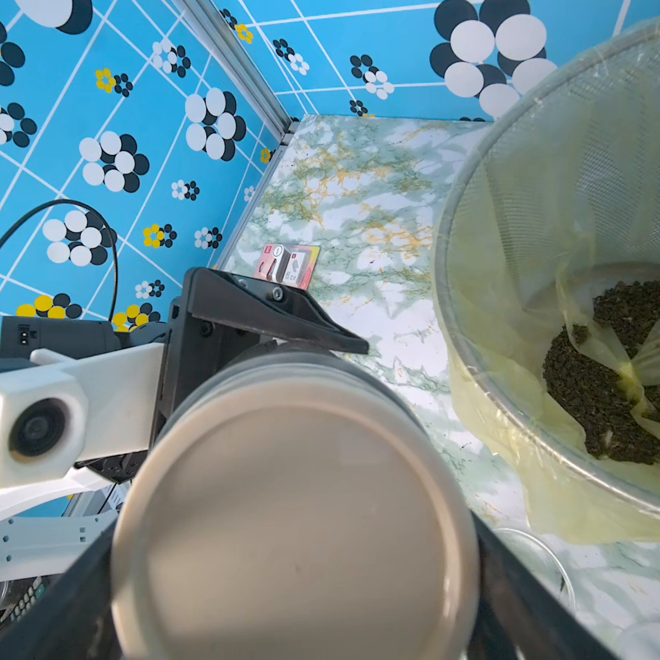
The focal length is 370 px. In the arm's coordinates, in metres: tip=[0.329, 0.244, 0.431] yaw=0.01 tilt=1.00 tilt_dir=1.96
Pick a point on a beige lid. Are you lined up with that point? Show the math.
Beige lid: pixel (295, 539)
Spot straight below the gripper: (279, 533)
Gap right in the picture ~ 0.014 m
Gap up in the picture ~ 0.000 m
Picture right, in the arm's axes = (cos(yaw), sin(yaw)) = (cos(0.01), sin(0.01)) = (1.000, 0.010)
Picture up, in the arm's axes = (-sin(yaw), cos(yaw)) = (-0.010, 1.000)
Move = gap right * picture right + gap up * picture up = 0.014 * (1.000, 0.010) + 0.000 * (-0.010, 1.000) = (0.014, 0.000) m
Goal = tip + move = (0.329, 0.244) + (0.014, 0.000) = (0.343, 0.244) m
Length of the move = sqrt(0.014**2 + 0.000**2) = 0.014 m
Lined up (within 0.02 m)? 0.014 < 0.02, so yes
